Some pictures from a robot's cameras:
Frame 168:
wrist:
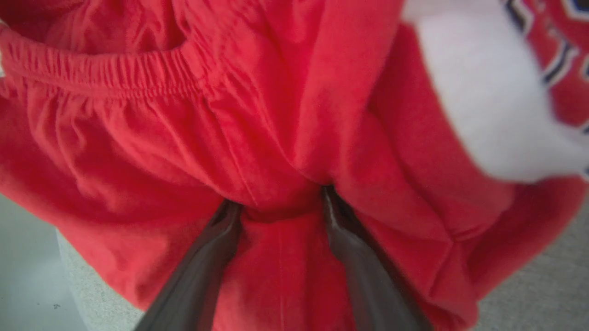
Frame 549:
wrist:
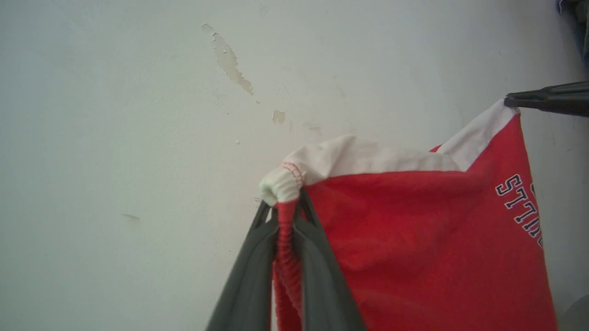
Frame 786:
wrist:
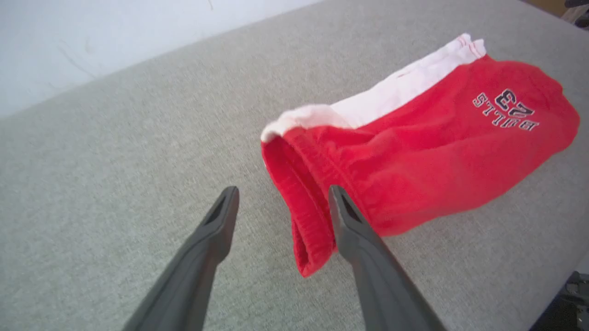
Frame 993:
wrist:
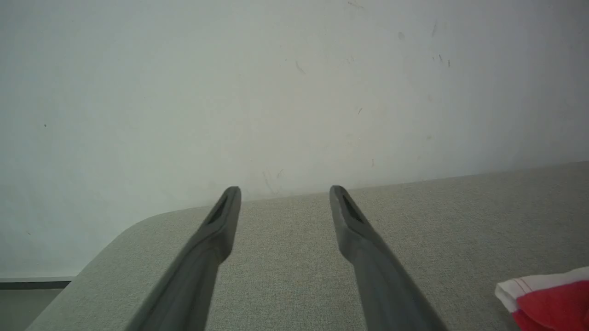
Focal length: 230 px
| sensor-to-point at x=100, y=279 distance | 31.4 centimeters. |
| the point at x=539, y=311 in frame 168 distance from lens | 8.4 centimeters. |
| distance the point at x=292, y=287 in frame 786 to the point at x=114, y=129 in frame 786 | 22.5 centimeters. |
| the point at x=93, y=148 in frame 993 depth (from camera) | 55.2 centimeters. |
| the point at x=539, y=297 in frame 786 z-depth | 15.3 centimeters. |
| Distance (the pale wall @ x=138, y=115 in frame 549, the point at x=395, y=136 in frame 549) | 30.2 centimeters. |
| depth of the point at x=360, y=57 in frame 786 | 26.9 centimeters. |
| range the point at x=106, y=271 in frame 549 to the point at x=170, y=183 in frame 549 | 9.5 centimeters. |
